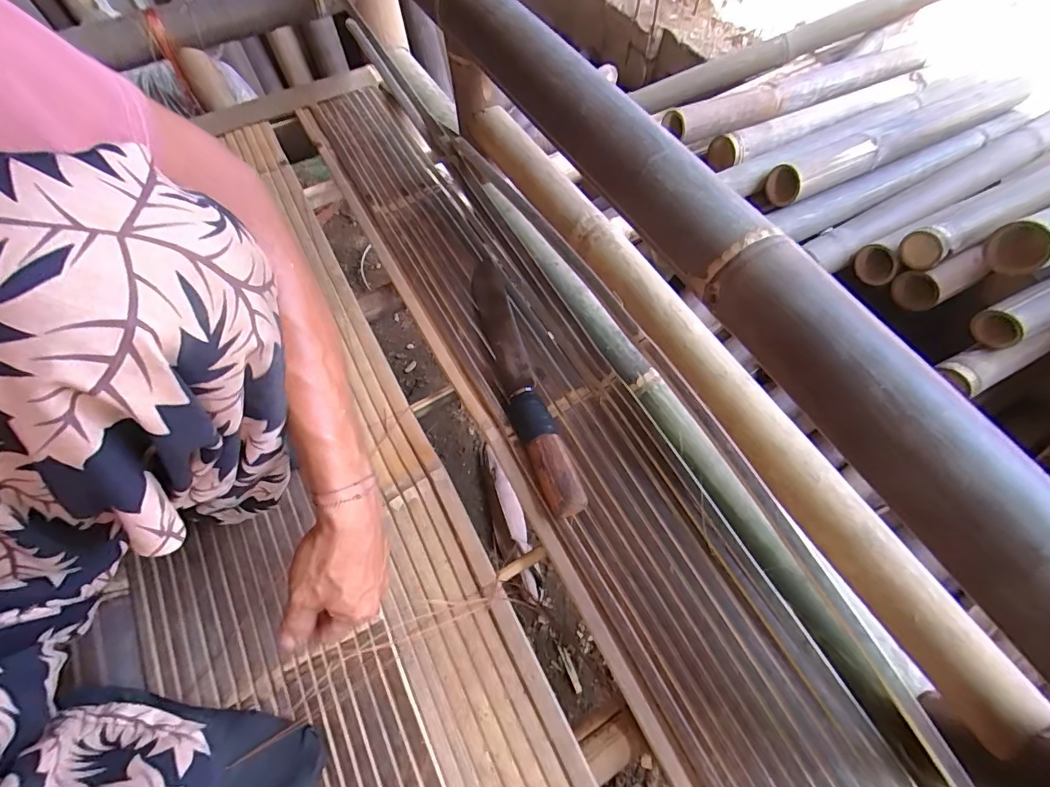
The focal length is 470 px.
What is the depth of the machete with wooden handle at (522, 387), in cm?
52.7
